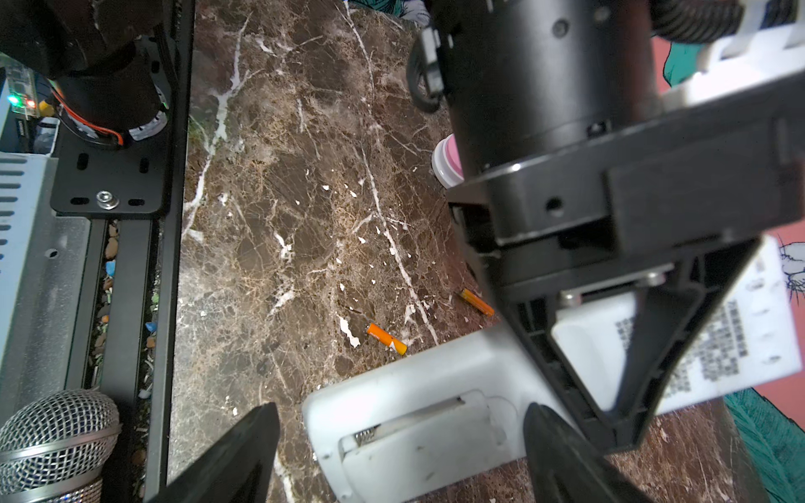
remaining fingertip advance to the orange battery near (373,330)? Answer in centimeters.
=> 15.5 cm forward.
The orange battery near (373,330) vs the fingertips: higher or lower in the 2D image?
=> The orange battery near (373,330) is higher in the 2D image.
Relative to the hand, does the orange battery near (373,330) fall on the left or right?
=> I'm going with left.
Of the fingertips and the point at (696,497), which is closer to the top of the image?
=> The fingertips are nearer the top of the image than the point at (696,497).
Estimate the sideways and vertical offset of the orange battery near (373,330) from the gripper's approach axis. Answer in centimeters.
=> Move the gripper 2.2 cm left and 9.3 cm down.
